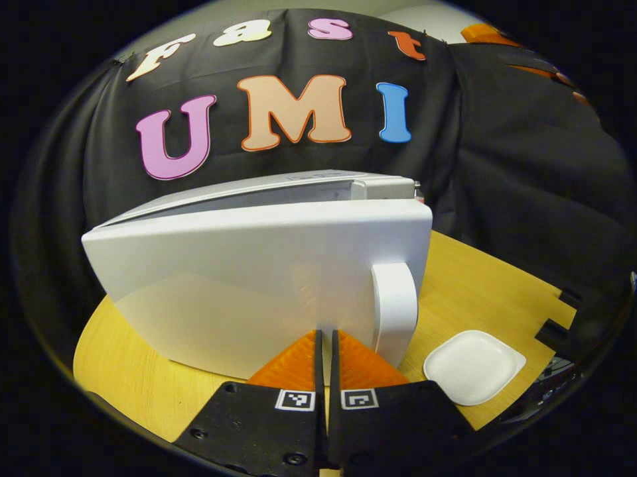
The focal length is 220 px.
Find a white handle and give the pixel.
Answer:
(396, 311)

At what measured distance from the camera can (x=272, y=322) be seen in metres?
0.138

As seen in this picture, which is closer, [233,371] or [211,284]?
[211,284]

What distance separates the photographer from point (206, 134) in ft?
1.522

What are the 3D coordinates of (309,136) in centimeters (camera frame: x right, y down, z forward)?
(-2.8, -33.0, 54.2)

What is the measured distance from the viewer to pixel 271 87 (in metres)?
0.453

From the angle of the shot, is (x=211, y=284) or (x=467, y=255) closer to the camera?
(x=211, y=284)

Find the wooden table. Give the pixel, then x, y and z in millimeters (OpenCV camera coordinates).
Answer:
(486, 285), at (346, 109, 328)

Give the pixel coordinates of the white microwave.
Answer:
(247, 278)

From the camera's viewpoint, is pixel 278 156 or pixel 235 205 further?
pixel 278 156

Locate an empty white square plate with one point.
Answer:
(474, 368)

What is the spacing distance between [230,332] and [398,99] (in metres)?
0.856

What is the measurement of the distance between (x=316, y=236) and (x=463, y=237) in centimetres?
98.1

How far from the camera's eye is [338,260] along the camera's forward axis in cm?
11.8

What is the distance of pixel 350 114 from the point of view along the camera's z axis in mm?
548

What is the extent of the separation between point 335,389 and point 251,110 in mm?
652

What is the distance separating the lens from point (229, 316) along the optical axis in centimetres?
13.6

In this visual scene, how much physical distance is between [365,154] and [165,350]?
2.373ft

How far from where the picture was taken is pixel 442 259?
0.439 m

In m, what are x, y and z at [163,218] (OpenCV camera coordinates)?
(-0.112, -0.016, 0.123)

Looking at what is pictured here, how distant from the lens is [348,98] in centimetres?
52.4
